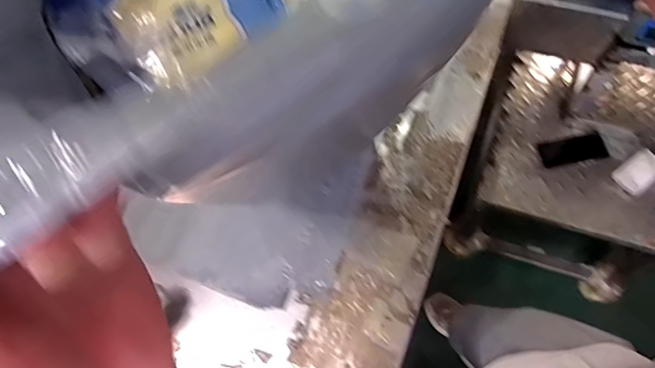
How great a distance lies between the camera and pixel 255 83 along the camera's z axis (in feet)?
2.54

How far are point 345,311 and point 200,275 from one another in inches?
10.17

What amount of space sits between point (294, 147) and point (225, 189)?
142 millimetres

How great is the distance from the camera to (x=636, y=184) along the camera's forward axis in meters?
0.99

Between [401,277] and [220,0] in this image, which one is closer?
[220,0]

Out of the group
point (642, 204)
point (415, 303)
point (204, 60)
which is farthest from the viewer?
point (642, 204)

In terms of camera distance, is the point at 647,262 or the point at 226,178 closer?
the point at 226,178

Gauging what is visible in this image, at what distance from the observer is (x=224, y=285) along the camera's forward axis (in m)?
0.77

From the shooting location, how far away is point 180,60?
20.2 cm

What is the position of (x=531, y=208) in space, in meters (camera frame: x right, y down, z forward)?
(0.484, 0.058, 1.032)

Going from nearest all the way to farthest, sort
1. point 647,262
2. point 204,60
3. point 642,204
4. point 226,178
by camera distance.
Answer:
1. point 204,60
2. point 226,178
3. point 642,204
4. point 647,262

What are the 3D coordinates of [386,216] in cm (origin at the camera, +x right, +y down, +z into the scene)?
(10.4, 5.7, 77.9)

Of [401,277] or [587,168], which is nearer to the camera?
[401,277]

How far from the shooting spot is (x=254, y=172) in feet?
2.62

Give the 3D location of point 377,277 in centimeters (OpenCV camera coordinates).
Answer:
(8.5, 15.7, 74.0)

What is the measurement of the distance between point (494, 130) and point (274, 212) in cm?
63.2

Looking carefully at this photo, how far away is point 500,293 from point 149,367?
144.1 centimetres

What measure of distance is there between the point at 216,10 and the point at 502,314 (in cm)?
65.3

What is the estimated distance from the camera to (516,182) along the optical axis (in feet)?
3.44

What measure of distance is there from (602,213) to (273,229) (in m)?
0.76

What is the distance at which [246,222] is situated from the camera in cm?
79.3

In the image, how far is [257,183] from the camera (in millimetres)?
800

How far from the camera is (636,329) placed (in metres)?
1.24
